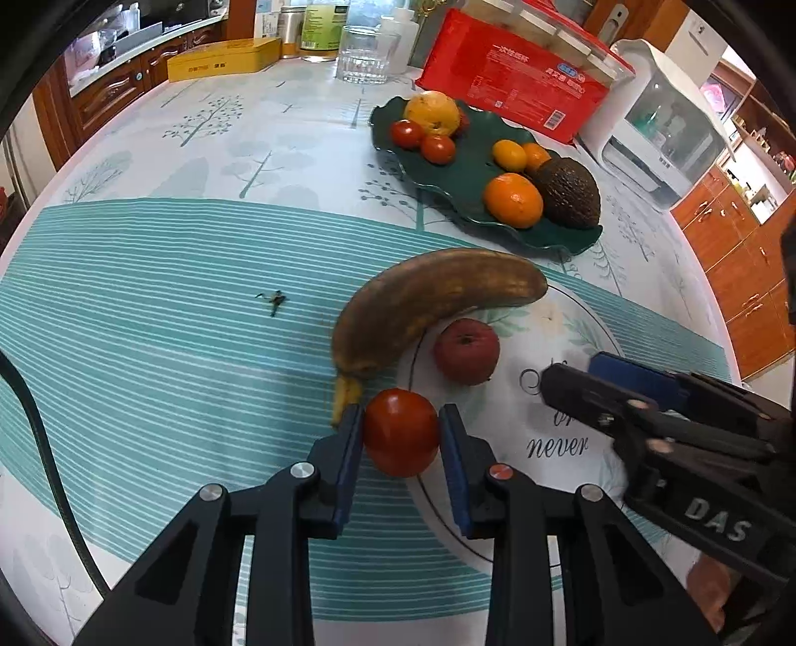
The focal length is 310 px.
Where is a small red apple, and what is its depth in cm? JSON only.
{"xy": [466, 352], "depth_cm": 13.6}
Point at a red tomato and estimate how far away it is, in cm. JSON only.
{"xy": [400, 431], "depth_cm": 11.0}
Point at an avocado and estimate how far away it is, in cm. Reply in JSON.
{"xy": [570, 191], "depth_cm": 20.2}
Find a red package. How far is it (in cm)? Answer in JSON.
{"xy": [517, 89], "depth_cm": 31.1}
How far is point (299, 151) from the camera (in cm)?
21.1
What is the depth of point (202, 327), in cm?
13.6
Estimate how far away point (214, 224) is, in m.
0.163
